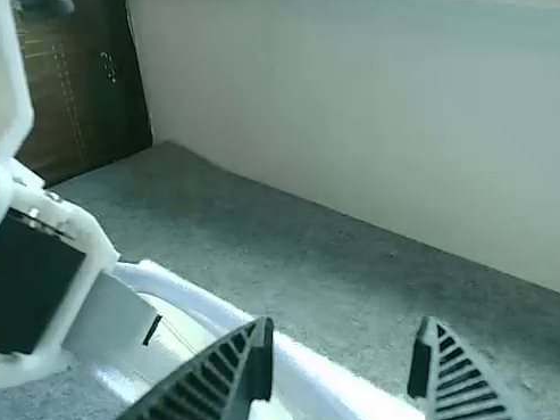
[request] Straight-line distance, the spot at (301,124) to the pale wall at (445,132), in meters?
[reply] 0.178 m
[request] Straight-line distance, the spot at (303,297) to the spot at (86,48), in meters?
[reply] 0.471 m
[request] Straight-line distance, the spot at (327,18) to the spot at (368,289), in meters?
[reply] 0.265 m
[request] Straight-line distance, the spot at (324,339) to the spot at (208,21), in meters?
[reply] 0.405 m
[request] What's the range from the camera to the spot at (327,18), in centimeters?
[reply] 50.9 cm
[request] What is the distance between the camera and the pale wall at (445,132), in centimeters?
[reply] 47.2 cm
